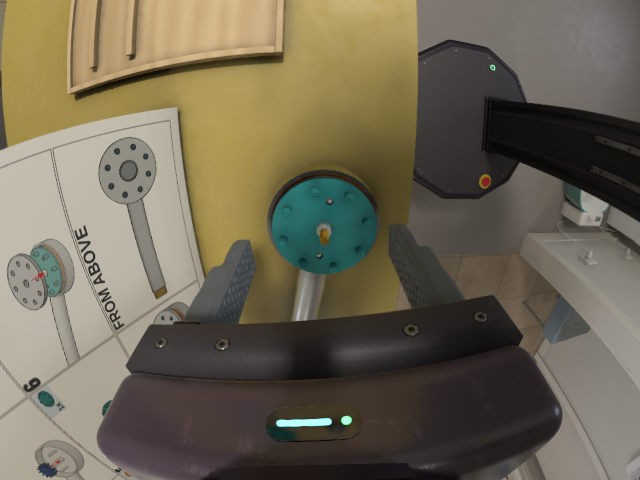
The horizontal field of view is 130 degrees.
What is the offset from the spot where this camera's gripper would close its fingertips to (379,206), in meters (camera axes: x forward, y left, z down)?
(0.049, -0.046, -0.030)

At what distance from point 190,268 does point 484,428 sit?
0.228 m

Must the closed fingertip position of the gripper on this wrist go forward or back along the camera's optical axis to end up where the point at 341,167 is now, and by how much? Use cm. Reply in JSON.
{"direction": "forward", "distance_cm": 3.2}

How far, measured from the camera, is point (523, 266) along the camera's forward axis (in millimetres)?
1273

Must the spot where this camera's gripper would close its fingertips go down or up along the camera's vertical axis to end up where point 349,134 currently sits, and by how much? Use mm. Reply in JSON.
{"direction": "up", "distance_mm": 78}

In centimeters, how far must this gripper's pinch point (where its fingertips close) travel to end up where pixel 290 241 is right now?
3.8

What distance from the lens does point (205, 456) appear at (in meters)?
0.040

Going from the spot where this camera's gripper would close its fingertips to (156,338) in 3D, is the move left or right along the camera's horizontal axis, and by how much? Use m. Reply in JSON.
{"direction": "left", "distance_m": 0.050}

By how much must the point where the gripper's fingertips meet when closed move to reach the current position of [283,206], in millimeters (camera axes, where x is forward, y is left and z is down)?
(19, 24, -26)

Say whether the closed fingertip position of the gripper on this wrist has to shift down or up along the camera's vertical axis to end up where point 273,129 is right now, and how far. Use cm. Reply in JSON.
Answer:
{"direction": "up", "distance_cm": 8.1}

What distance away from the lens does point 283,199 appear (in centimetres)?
18.2

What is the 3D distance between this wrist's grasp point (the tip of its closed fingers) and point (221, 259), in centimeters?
11.0

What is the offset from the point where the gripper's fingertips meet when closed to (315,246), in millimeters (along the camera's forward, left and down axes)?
(33, 3, 1)

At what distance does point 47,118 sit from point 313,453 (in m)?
0.328

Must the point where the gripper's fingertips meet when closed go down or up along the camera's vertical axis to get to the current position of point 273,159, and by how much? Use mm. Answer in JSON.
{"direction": "up", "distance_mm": 62}

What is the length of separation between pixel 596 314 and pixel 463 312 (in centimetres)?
121.5

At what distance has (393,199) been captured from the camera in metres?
0.210

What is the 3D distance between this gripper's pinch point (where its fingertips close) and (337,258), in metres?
0.041

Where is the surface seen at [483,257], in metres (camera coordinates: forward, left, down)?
(1.240, -0.810, 0.087)

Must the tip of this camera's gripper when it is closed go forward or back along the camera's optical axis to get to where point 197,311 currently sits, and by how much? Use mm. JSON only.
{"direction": "back", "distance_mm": 61}
